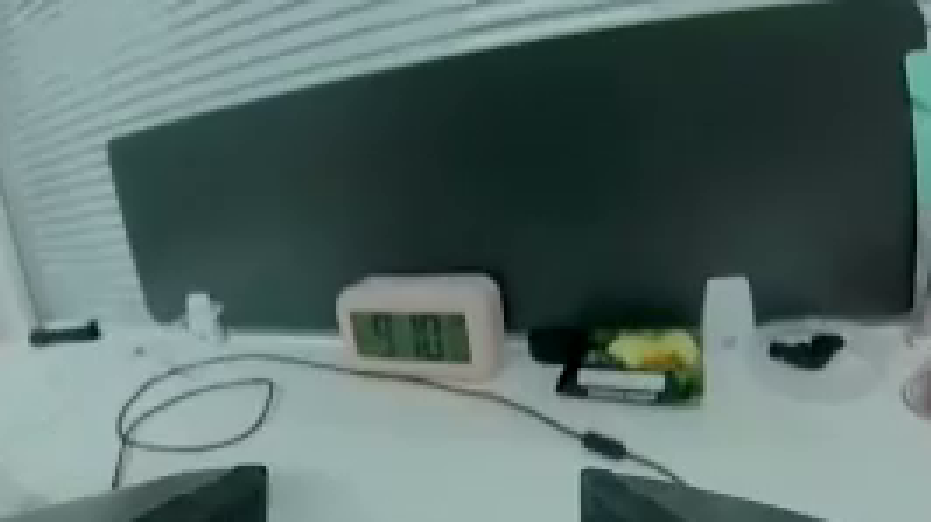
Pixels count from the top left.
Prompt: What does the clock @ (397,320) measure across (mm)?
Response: 79mm

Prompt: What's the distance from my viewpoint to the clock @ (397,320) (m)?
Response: 0.426m

